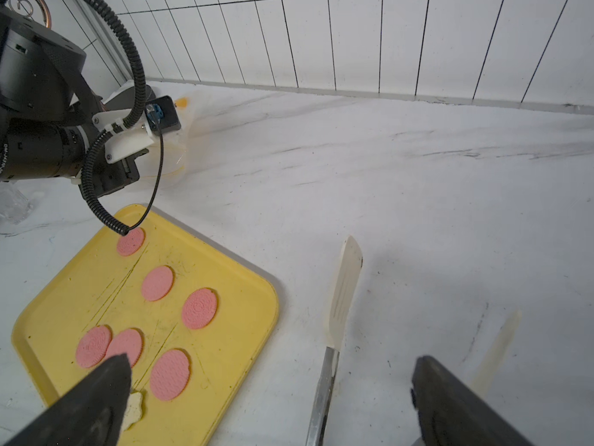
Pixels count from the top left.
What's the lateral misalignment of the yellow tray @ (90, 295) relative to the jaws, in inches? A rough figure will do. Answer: It's 9 in to the left.
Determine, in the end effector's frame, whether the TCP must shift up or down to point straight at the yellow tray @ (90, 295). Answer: Move the gripper down.
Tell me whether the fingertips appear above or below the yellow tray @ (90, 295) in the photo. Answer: The fingertips appear below the yellow tray @ (90, 295) in the photo.
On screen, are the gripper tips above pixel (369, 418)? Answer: Yes.
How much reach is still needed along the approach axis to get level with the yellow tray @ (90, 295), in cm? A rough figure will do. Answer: 23 cm along the approach axis.
